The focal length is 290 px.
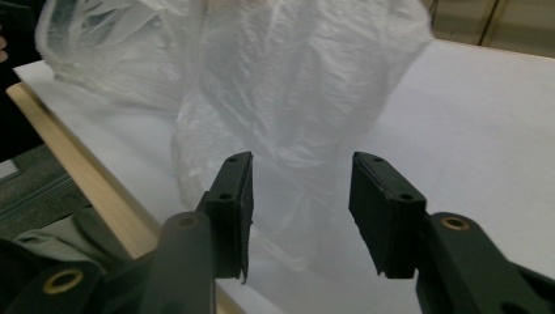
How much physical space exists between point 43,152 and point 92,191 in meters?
1.581

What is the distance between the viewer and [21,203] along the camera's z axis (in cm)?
120.8

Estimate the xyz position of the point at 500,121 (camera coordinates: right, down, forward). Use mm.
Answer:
(235, -38, 297)

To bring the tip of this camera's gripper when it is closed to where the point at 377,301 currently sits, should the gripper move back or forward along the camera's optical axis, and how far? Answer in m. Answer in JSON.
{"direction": "forward", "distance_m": 0.053}

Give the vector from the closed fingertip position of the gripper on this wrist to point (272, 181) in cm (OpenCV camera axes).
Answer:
(-1.2, 1.5, 13.2)

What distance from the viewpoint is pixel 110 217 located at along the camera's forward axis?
24.3 cm

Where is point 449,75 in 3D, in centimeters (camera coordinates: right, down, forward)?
(23.2, -10.9, 37.9)

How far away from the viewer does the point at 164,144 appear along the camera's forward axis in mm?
303

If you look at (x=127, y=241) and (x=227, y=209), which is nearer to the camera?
(x=227, y=209)

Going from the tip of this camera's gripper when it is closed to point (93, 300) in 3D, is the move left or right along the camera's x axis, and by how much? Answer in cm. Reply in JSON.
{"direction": "left", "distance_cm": 4.2}

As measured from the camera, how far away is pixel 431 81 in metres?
0.369

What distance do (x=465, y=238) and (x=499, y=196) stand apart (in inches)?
8.27

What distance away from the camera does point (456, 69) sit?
389 mm

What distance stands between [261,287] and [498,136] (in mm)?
269

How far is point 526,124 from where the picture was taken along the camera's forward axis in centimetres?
28.9

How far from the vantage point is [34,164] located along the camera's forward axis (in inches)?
55.02

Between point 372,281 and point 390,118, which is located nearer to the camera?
point 372,281

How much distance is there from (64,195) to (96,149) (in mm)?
1190

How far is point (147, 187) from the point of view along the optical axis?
0.814 ft

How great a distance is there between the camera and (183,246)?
59 mm

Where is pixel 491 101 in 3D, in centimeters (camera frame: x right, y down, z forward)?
(24.8, -6.4, 32.6)

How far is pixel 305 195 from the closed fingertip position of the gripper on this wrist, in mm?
119

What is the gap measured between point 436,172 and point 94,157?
1.098ft

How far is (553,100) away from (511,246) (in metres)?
0.236

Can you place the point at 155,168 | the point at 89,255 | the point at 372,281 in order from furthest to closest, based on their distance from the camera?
the point at 89,255, the point at 155,168, the point at 372,281

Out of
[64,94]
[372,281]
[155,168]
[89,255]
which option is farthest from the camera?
[64,94]
